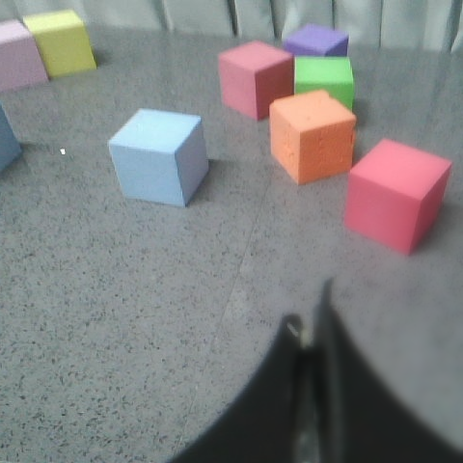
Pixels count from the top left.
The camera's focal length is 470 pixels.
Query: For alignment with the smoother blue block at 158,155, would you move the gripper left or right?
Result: left
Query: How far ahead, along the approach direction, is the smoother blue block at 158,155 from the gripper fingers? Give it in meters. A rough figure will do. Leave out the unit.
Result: 0.29
